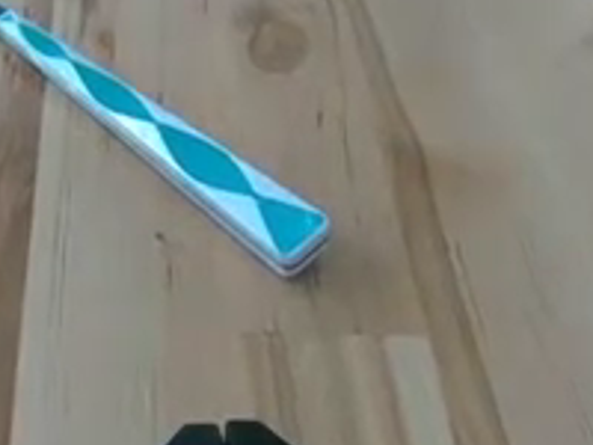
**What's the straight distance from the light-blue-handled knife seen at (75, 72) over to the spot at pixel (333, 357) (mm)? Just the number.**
106

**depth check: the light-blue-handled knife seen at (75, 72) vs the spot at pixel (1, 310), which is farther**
light-blue-handled knife seen at (75, 72)

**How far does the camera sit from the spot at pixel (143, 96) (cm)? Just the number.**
24.6

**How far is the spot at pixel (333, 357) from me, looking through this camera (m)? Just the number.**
0.207

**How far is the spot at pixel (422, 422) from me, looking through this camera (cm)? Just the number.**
19.8

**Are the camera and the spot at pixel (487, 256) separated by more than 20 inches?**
no

